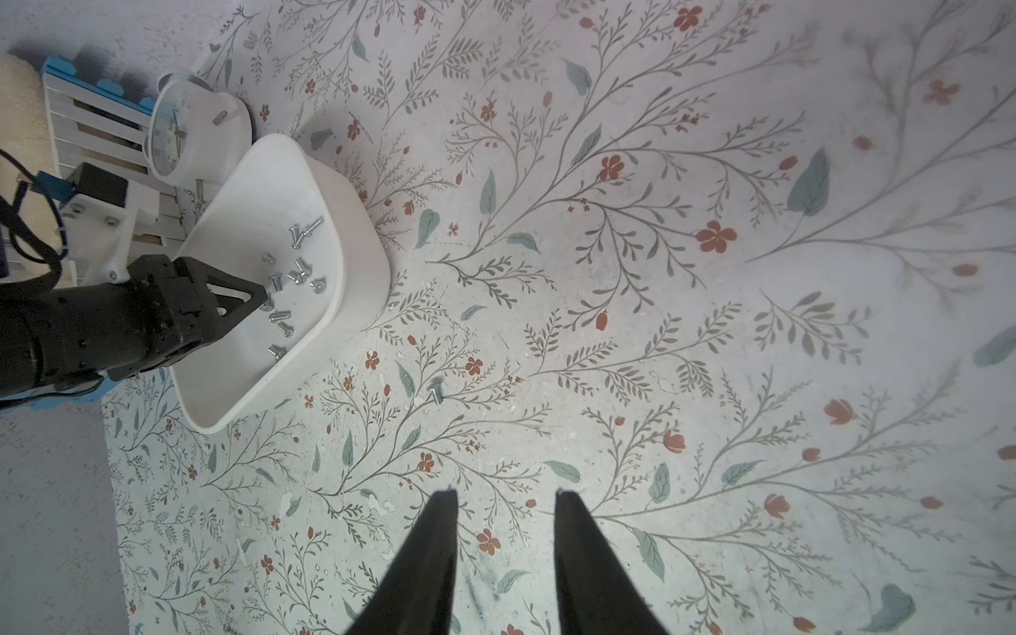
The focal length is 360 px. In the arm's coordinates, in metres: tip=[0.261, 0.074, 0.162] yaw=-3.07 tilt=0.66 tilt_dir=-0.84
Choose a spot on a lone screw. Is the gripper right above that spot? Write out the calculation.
Lone screw: pixel (435, 392)
Spot straight below the gripper: (607, 403)
Offset right in the picture: about -0.132 m
Offset up in the picture: about -0.002 m
Picture right, in the arm's axes = (cos(yaw), sin(yaw)) = (cos(-3.07), sin(-3.07)) = (-0.997, -0.072)
Picture up, in the arm's axes = (-sin(yaw), cos(yaw)) = (0.072, -0.997)
Move = offset right * picture right + offset up * picture up = -0.132 * (-0.997, -0.072) + (-0.002) * (0.072, -0.997) = (0.131, 0.011) m
Goal = tip + move = (0.261, 0.074) + (0.131, 0.011) = (0.392, 0.085) m
Length of the move = sqrt(0.131^2 + 0.011^2) = 0.131 m
Lined up (within 0.02 m)? 0.131 >= 0.02, so no
